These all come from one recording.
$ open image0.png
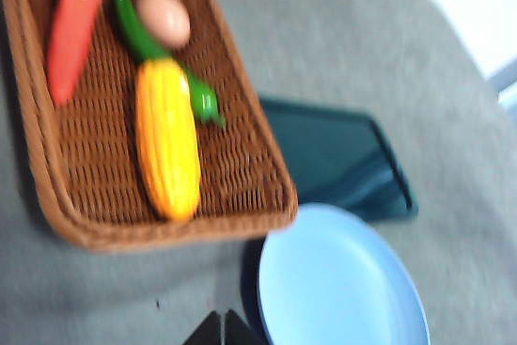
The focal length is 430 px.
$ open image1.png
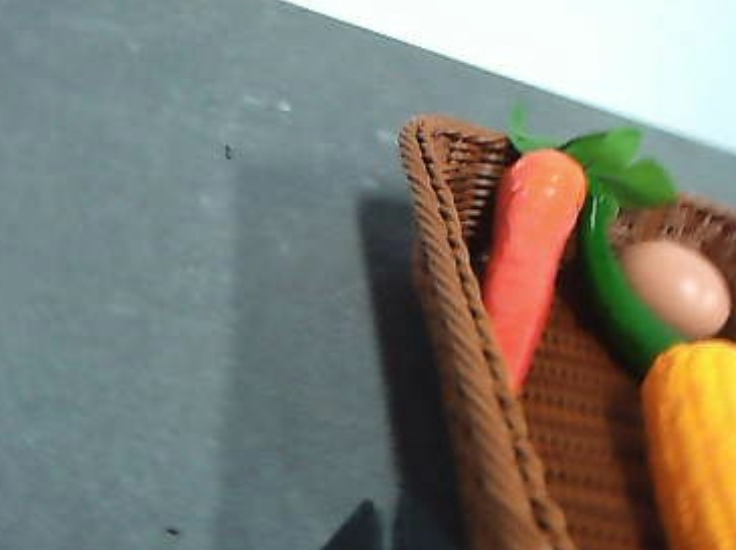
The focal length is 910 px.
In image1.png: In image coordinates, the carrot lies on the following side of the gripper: right.
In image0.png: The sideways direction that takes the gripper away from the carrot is right.
